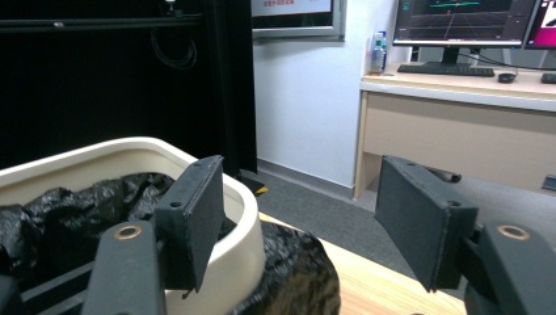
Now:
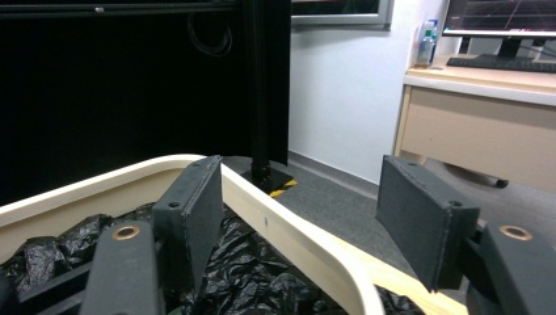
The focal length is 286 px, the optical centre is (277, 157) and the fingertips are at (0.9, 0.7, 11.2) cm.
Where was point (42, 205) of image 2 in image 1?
[7, 178]
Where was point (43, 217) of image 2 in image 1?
[11, 188]
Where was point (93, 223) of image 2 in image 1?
[54, 193]
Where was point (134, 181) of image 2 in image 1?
[92, 160]
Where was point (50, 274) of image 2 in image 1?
[18, 232]
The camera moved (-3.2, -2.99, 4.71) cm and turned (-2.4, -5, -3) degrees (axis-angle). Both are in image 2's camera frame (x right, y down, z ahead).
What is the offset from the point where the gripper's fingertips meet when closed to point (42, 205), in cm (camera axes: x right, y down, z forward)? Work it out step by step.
Same point in image 1: (7, 178)
Lens distortion: small
Corrected for the turn = (7, 178) rotated by (2.4, 5, 3) degrees = (51, 152)
Parallax in y = 152 - 205 = -53 px
Pixels from centre = 152 - 157 = -5 px
Depth = (focal length * move down - pixels from centre * move ahead) / parallax = (286 * (-2.99) - (-5) * 4.71) / (-53) = (-855.14 - (-23.55)) / (-53) = -831.59 / (-53) = 15.7 cm
Right of the camera = (x - centre x) * depth / focal length = (42 - 277) * 15.7 / 286 = -12.9 cm
Down from the camera = (y - centre y) * depth / focal length = (205 - 157) * 15.7 / 286 = 2.6 cm
From the fingertips = (right, down, depth) - fingertips = (-12.9, 2.6, 15.7) - (0.9, 0.7, 11.2) = (-13.8, 1.9, 4.5) cm
Between the fingers? no
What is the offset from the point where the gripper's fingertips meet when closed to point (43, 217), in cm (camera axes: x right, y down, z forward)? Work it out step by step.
Same point in image 1: (11, 188)
Lens distortion: small
Corrected for the turn = (11, 188) rotated by (2.4, 5, 3) degrees = (54, 162)
Parallax in y = 162 - 217 = -55 px
Pixels from centre = 162 - 157 = 5 px
Depth = (focal length * move down - pixels from centre * move ahead) / parallax = (286 * (-2.99) - 5 * 4.71) / (-55) = (-855.14 - 23.55) / (-55) = -878.69 / (-55) = 16.0 cm
Right of the camera = (x - centre x) * depth / focal length = (43 - 277) * 16.0 / 286 = -13.1 cm
Down from the camera = (y - centre y) * depth / focal length = (217 - 157) * 16.0 / 286 = 3.4 cm
From the fingertips = (right, down, depth) - fingertips = (-13.1, 3.4, 16.0) - (0.9, 0.7, 11.2) = (-14.0, 2.7, 4.8) cm
Between the fingers? no
